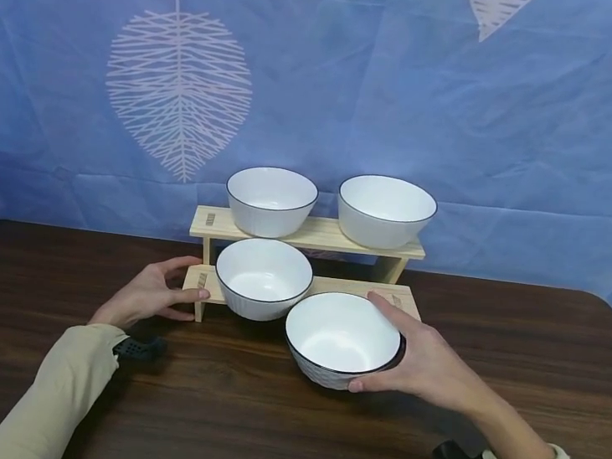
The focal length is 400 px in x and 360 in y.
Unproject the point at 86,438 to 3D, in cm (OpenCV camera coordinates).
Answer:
(-21.7, 23.4, 35.5)

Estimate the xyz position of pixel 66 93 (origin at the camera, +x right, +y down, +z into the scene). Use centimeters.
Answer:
(-27.1, -17.4, 42.5)

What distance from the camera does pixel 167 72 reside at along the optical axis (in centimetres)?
43.2

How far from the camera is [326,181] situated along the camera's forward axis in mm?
559

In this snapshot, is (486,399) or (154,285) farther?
(154,285)

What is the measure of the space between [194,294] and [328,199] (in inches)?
9.48

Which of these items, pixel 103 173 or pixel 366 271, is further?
pixel 366 271

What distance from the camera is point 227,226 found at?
20.36 inches

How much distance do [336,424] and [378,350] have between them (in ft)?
0.32

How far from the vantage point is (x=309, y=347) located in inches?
18.01

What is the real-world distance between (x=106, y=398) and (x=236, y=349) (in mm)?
162

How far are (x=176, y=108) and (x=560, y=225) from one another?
525mm

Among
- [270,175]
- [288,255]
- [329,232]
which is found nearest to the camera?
[288,255]

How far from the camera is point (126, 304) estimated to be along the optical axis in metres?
0.40

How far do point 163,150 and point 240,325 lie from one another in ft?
0.89

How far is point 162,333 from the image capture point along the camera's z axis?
48.5 centimetres

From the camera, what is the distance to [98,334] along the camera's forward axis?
36.6cm

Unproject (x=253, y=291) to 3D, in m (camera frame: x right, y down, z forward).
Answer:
(-0.062, 0.084, 0.480)

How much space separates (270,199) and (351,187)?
0.10m

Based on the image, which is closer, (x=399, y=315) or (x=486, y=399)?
(x=486, y=399)

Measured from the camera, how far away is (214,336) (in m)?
0.49

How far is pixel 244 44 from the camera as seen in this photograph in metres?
0.42

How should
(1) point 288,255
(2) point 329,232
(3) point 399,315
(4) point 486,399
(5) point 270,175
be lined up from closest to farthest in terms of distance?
(4) point 486,399 → (3) point 399,315 → (1) point 288,255 → (2) point 329,232 → (5) point 270,175
